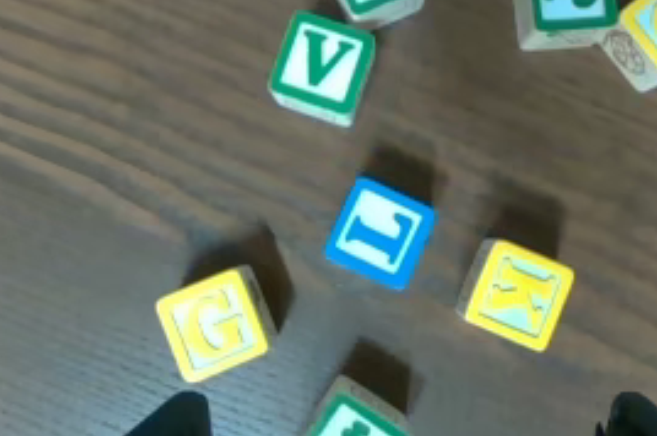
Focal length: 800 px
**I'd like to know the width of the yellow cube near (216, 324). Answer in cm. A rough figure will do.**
Approximately 3 centimetres.

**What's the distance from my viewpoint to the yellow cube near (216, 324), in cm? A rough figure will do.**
Approximately 27 centimetres.

